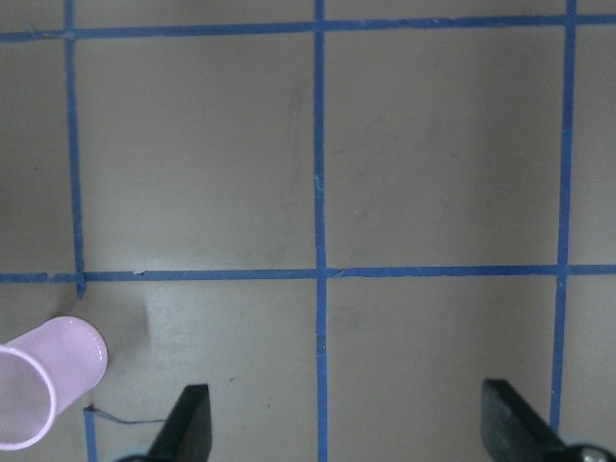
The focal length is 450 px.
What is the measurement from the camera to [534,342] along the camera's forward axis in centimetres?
45.0

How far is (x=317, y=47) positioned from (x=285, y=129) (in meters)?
0.082

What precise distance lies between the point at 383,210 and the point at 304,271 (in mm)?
100

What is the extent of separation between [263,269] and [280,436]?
0.178 m

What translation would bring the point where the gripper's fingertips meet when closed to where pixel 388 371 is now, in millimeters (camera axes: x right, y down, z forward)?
(68, 86, 298)

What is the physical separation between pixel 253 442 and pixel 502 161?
1.253 feet

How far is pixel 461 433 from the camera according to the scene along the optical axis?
1.519 feet

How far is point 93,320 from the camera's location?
0.462m

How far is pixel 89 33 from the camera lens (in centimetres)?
43.1

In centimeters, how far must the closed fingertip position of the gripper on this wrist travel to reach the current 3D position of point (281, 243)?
29.4

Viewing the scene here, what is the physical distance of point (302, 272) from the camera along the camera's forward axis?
0.450 meters

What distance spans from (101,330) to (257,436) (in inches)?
7.72

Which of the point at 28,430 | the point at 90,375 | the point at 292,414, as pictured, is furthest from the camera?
the point at 292,414

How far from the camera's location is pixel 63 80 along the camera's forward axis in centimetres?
43.7

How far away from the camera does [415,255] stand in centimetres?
44.5

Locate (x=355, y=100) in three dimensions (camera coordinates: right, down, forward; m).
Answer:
(0.044, -0.126, 0.431)

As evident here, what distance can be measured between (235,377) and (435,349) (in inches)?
8.16

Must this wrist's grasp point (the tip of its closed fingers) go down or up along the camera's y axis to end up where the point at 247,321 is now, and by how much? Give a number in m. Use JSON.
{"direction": "down", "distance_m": 0.035}

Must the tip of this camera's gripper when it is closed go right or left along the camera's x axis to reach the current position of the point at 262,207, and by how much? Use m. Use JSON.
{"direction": "left", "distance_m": 0.059}

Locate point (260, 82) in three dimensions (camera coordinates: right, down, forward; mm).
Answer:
(-48, -143, 432)

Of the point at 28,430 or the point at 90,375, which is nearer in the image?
the point at 28,430

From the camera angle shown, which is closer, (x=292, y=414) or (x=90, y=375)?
(x=90, y=375)

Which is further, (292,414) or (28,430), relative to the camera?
(292,414)

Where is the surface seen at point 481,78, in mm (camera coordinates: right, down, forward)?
(163, -145, 425)

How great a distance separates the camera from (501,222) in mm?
439

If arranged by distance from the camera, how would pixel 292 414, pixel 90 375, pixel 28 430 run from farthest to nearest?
pixel 292 414, pixel 90 375, pixel 28 430

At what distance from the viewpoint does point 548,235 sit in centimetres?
43.9
